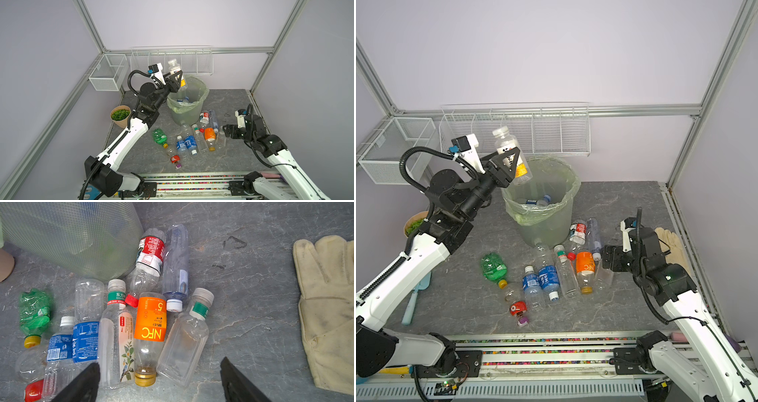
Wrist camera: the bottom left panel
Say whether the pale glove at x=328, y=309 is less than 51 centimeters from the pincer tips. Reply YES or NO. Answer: YES.
